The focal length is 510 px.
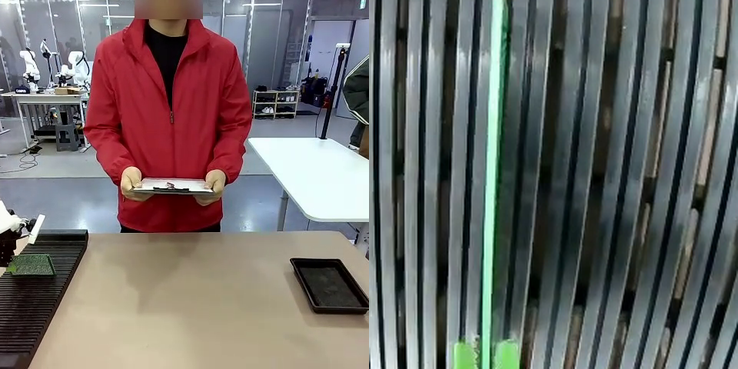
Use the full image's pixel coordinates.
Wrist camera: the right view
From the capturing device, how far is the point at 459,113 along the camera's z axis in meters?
0.15

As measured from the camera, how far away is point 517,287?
6.64 inches

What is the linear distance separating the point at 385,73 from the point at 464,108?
28 mm

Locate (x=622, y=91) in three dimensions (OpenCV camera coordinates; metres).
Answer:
(0.020, -0.027, 0.149)

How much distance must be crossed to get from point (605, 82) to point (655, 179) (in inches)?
1.30

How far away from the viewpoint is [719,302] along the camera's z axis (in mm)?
167

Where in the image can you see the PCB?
[491, 165]

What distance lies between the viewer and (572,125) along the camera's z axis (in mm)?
152

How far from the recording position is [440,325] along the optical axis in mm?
179

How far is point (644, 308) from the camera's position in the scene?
6.53 inches

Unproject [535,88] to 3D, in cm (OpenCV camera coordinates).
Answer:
(-0.5, -2.8, 15.1)

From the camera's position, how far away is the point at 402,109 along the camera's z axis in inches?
6.27

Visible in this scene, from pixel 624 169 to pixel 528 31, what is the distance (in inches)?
1.99

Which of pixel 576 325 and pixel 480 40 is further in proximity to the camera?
pixel 576 325

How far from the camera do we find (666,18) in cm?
14.5

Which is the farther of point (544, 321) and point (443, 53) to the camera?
point (544, 321)
